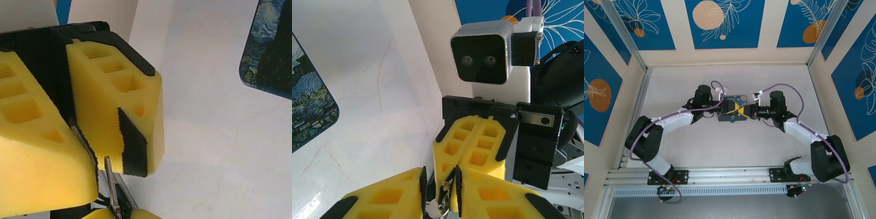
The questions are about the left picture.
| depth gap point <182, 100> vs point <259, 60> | 23.2 centimetres. |
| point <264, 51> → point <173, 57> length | 28.1 centimetres. |
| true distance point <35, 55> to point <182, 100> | 31.9 centimetres. |
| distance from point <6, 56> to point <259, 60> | 15.9 centimetres. |
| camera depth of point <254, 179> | 29.8 centimetres. |
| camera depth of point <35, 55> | 13.7 centimetres. |
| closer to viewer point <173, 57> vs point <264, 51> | Point <264, 51>. |
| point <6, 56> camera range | 11.1 centimetres. |
